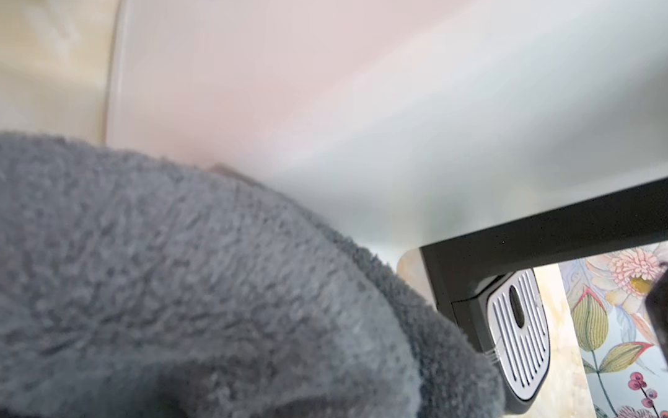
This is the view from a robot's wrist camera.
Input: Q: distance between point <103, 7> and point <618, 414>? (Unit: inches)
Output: Somewhere around 25.1 in.
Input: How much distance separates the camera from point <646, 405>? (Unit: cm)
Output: It's roughly 49.3 cm from the lens.
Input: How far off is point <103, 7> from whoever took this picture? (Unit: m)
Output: About 0.138 m.
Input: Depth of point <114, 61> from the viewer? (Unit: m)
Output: Somewhere near 0.132 m.
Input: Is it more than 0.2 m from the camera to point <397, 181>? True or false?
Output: False
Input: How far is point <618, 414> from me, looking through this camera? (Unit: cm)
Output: Around 50.9 cm.
